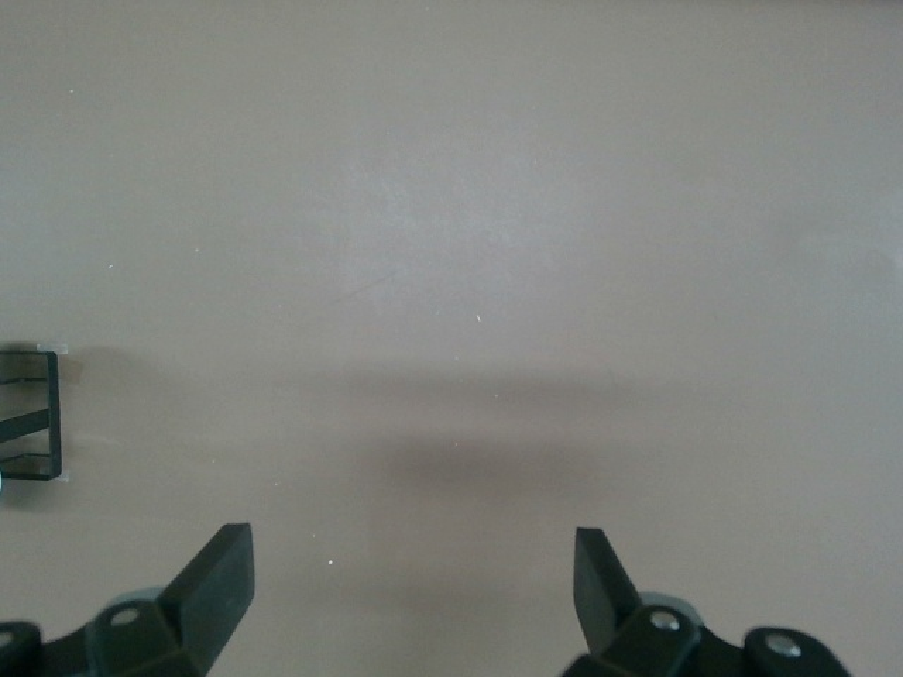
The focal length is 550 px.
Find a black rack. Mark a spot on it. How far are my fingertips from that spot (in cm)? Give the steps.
Where the fingertips would meet: pixel (419, 539), depth: about 16.4 cm
Black rack: pixel (30, 373), depth: about 54.6 cm
Ahead = object depth - fingertip depth = 54.6 - 16.4 = 38.2 cm
Right of the fingertips: about -41.8 cm
Down from the fingertips: about -2.7 cm
Distance = sqrt(ahead^2 + right^2 + down^2) = sqrt(38.2^2 + (-41.8)^2 + (-2.7)^2) = 56.7 cm
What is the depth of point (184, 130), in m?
0.53
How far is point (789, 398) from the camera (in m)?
0.55
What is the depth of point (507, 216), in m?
0.53
